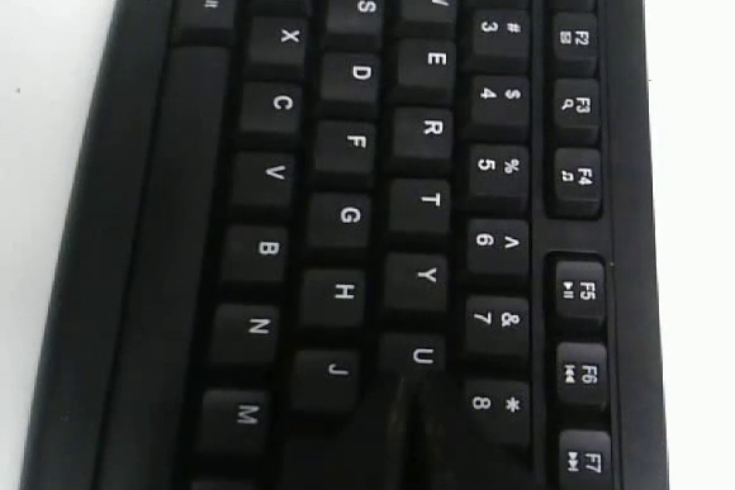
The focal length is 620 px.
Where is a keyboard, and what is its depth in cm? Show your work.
Position in the image: (342, 148)
Endpoints: (52, 300), (655, 300)
Span in pixels = 655 - 52 = 603 px
Real span ≈ 14.1 cm
Distance from the camera = focal length × real span / span in pixels = 620 × 14.1 / 603 = 14.5 cm
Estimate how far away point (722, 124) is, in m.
0.18
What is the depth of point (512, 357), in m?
0.14
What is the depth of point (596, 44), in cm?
15.8
